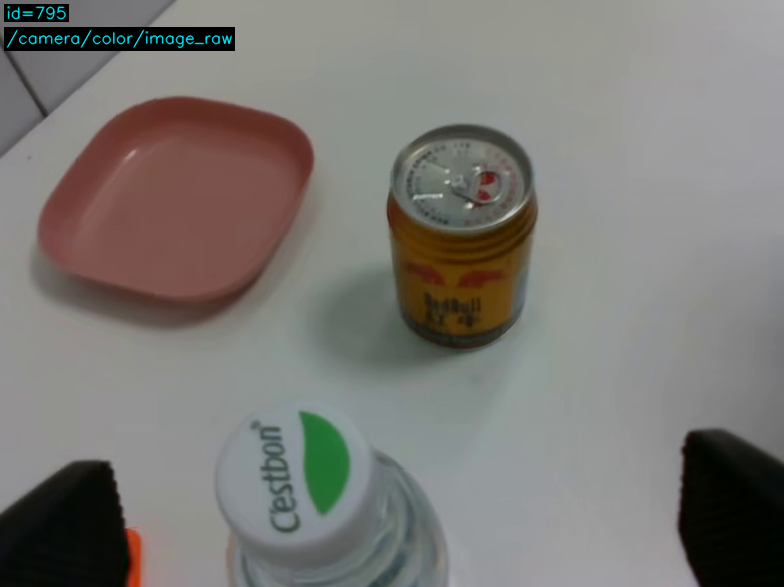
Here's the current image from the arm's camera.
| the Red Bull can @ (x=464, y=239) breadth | 5.5 cm |
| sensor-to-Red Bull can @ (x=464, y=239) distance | 26.9 cm |
